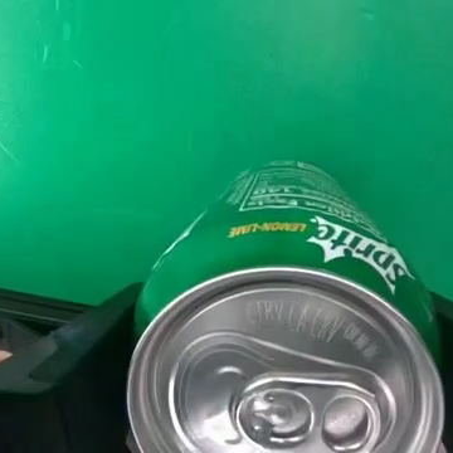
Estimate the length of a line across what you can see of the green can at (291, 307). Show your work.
True size ≈ 5.5 cm
Edges: (136, 307), (432, 307)
Apparent size = 432 − 136 = 296 px
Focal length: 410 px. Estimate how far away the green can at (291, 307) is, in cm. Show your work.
Distance from the camera = focal length × true size / apparent size = 410 × 5.5 / 296 = 7.6 cm
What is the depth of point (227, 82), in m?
0.173
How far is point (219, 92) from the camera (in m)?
0.174
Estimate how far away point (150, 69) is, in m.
0.174
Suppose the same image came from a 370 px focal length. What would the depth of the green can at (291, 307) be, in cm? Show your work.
Distance from the camera = focal length × true size / apparent size = 370 × 5.5 / 296 = 6.9 cm
